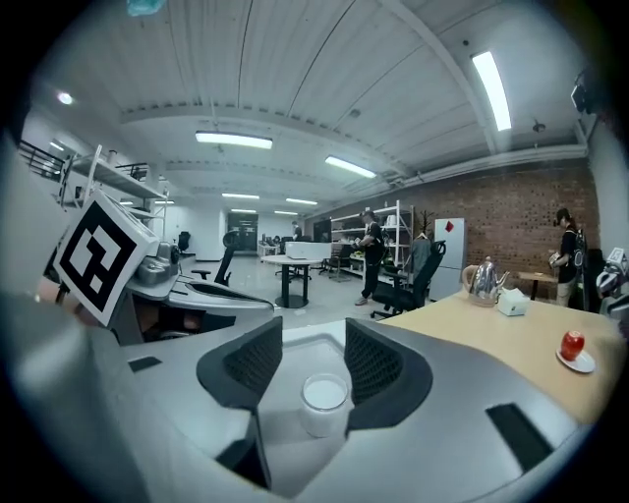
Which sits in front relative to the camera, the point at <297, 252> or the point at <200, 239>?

the point at <297, 252>

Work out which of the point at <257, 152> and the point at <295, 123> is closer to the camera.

the point at <295, 123>

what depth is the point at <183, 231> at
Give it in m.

4.95 meters

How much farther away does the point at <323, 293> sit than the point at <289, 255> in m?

0.50 meters

